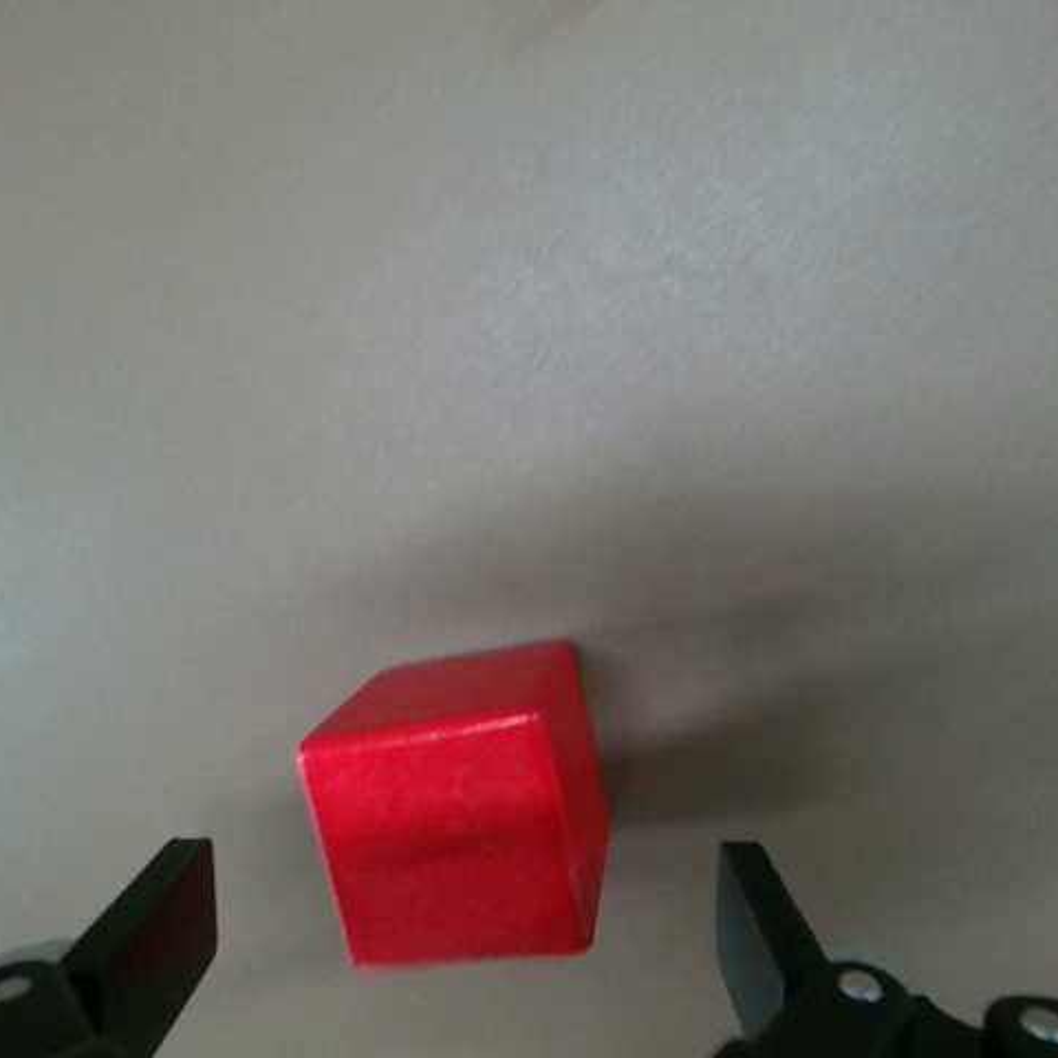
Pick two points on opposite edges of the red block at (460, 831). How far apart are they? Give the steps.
Actual size ≈ 6.2 cm
Endpoints: (433, 661), (481, 957)
Size in the image = √((481 − 433)² + (957 − 661)²) = 300 px
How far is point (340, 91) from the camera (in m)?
0.189
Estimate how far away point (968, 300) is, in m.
0.174
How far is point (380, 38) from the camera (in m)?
0.186
